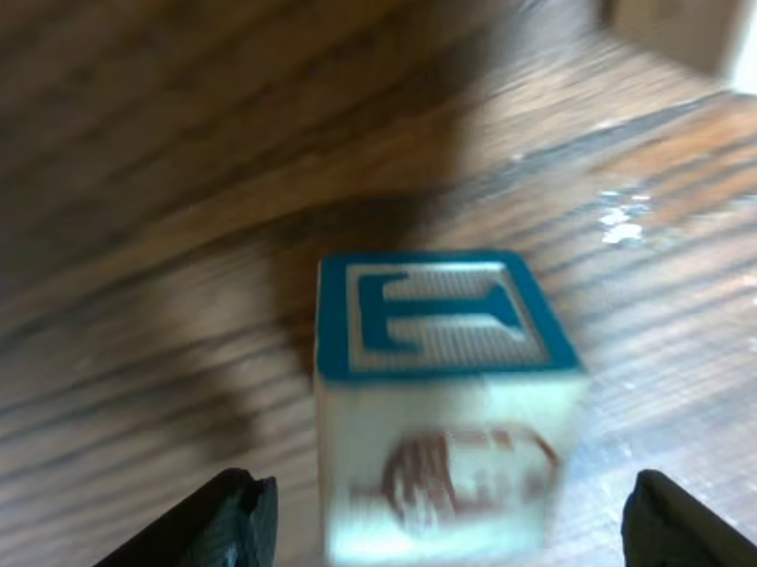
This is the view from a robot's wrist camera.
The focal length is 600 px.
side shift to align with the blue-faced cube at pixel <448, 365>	Right: 3 mm
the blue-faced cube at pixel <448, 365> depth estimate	67 mm
